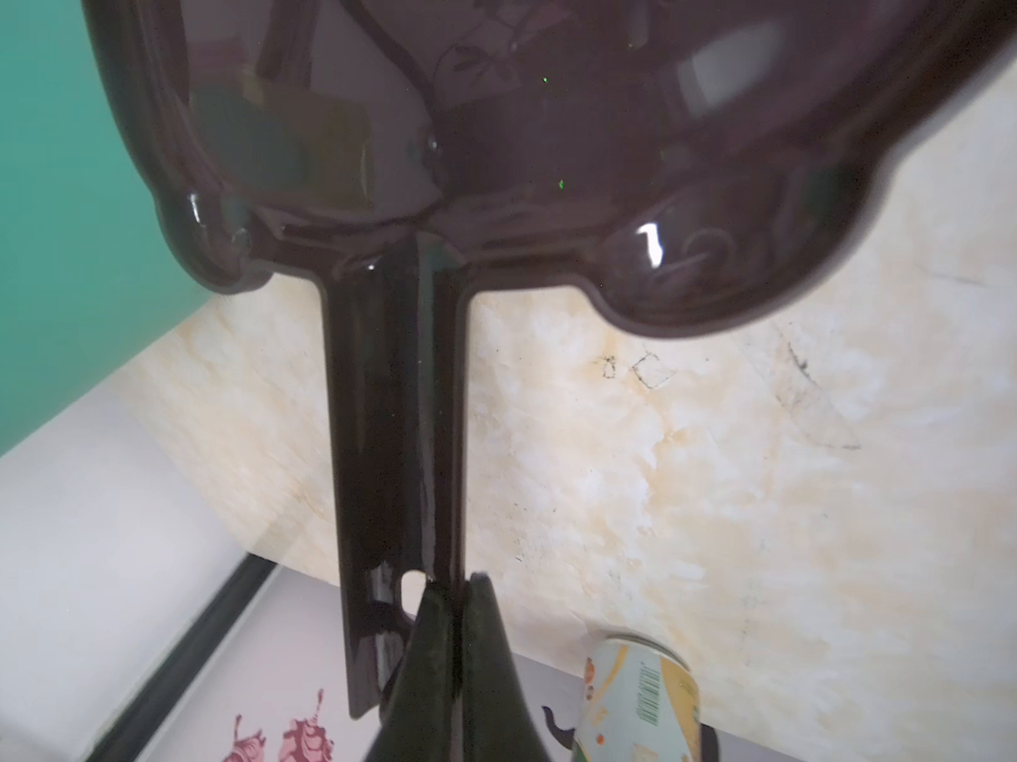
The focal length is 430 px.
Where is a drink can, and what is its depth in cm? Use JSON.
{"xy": [640, 694], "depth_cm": 24.2}
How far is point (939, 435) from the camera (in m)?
0.133
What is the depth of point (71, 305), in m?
0.152
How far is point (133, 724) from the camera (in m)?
0.448
